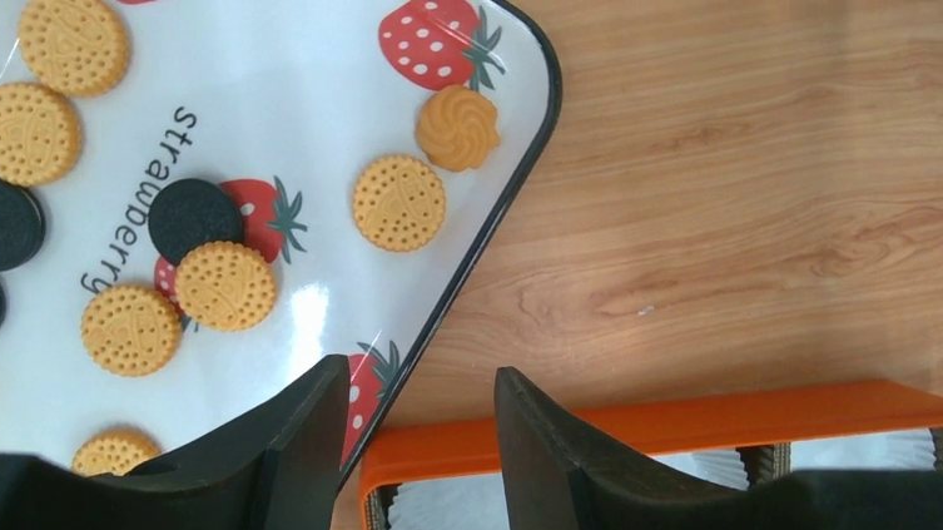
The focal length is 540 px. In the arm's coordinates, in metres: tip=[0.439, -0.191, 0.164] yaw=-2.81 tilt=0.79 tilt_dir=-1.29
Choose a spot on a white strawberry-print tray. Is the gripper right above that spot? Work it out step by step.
White strawberry-print tray: pixel (273, 90)
Going straight down, the gripper lands at: (408, 318)
Error right in the picture ≈ -0.070 m
Error up in the picture ≈ 0.114 m
Picture right, in the arm's axes = (cos(yaw), sin(yaw)) = (cos(-2.81), sin(-2.81)) = (-0.946, -0.326)
Picture up, in the arm's axes = (-sin(yaw), cos(yaw)) = (0.326, -0.946)
Move = error right * picture right + error up * picture up = -0.070 * (-0.946, -0.326) + 0.114 * (0.326, -0.946) = (0.103, -0.085) m
New position = tip + move = (0.439, -0.191) + (0.103, -0.085) = (0.542, -0.276) m
Length of the move = sqrt(0.103^2 + (-0.085)^2) = 0.134 m
Lined up (within 0.02 m)? 0.134 >= 0.02, so no
